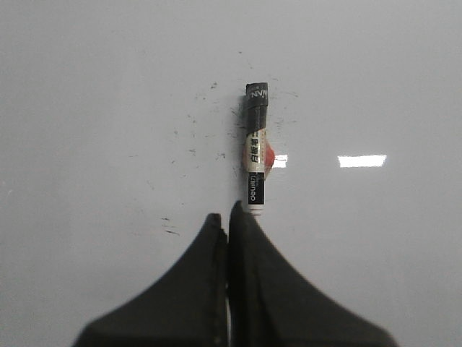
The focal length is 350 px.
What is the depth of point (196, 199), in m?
0.33
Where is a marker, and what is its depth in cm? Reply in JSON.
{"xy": [255, 90], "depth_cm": 31.1}
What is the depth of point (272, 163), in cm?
33.0
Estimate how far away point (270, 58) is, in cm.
34.3
